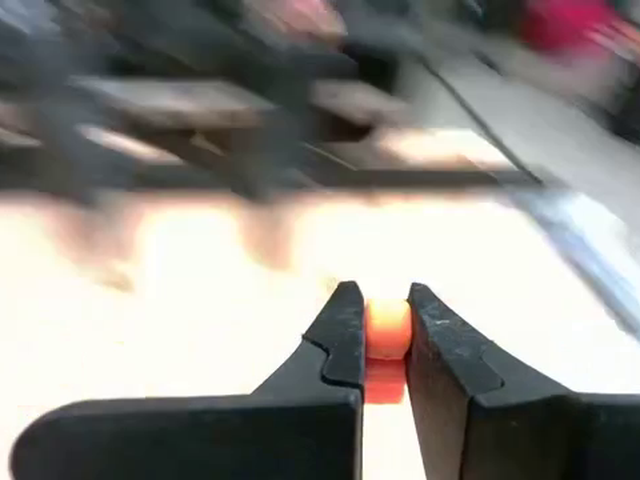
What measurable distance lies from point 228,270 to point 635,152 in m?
3.574

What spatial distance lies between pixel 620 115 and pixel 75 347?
4.051 meters

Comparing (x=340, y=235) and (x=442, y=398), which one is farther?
(x=340, y=235)

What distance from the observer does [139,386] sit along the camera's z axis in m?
0.336

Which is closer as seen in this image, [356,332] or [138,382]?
[356,332]

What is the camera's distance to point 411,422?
12.57 inches

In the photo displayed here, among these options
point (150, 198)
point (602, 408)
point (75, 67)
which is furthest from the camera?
point (150, 198)

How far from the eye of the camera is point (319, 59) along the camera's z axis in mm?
169

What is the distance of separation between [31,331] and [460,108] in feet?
11.490

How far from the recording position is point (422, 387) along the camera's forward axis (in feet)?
0.269

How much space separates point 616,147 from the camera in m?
3.025

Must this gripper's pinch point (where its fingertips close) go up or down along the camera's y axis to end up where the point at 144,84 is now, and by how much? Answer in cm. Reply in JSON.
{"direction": "up", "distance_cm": 7.6}

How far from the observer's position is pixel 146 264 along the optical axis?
1.455 feet

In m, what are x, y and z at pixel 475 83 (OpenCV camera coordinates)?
(1.464, -1.474, 3.941)

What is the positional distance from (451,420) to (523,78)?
496.5cm

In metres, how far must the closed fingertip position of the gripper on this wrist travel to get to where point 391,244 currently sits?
0.388

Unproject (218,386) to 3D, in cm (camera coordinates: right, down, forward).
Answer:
(-7.7, 11.1, 33.8)

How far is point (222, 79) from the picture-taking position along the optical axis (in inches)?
6.70

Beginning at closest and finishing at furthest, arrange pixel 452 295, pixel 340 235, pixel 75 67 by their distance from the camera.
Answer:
1. pixel 75 67
2. pixel 452 295
3. pixel 340 235

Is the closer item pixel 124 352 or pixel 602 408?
pixel 602 408

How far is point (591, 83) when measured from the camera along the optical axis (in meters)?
4.030

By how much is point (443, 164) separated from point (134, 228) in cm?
43.4

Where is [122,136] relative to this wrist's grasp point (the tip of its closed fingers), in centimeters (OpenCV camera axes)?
(-9.7, -5.9, 6.9)

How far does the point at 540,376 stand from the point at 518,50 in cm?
541.0

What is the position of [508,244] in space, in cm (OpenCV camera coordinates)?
(22.7, 0.5, 50.3)

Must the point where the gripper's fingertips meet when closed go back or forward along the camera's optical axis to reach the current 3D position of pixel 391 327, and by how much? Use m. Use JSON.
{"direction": "back", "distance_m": 0.018}

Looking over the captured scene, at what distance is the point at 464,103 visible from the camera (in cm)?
347.5
